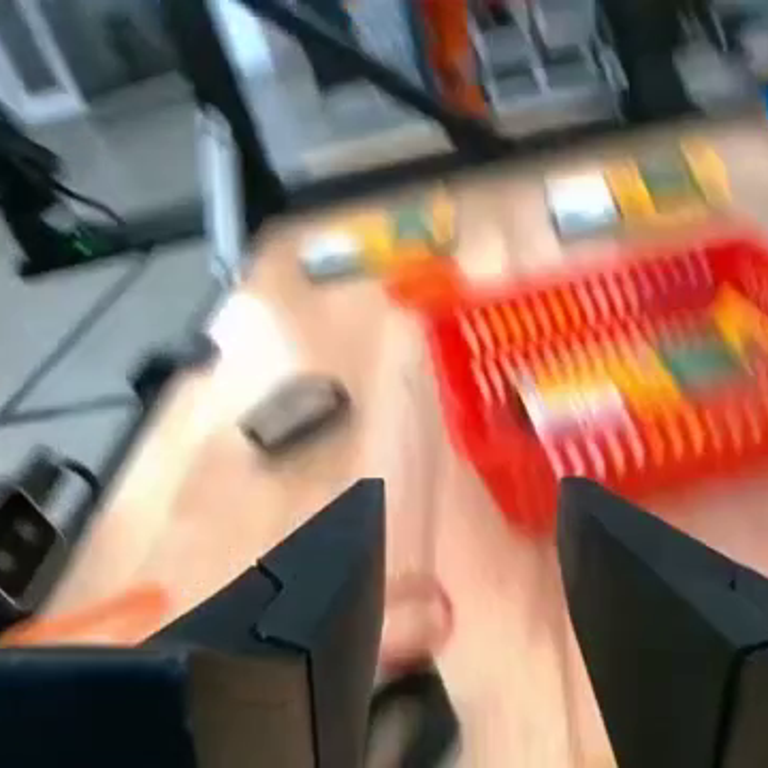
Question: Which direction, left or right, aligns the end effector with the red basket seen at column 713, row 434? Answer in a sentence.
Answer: With respect to the fingers, the red basket is located on the right.

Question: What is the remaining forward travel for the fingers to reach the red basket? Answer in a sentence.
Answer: Along the tool axis, the red basket sits beyond the tool tip by 12.8 centimeters.

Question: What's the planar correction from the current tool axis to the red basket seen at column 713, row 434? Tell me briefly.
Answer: Go 10.0 centimeters to the right and 4.6 centimeters down.

